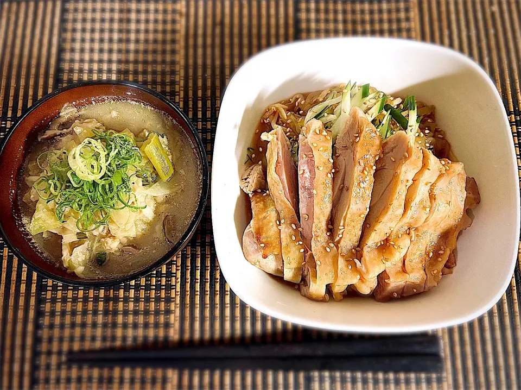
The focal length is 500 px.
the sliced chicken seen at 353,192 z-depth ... 26 centimeters.
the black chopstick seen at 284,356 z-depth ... 31 centimeters.
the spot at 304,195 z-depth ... 27 centimeters.
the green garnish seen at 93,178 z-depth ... 27 centimeters.
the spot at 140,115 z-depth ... 30 centimeters.
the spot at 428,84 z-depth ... 30 centimeters.
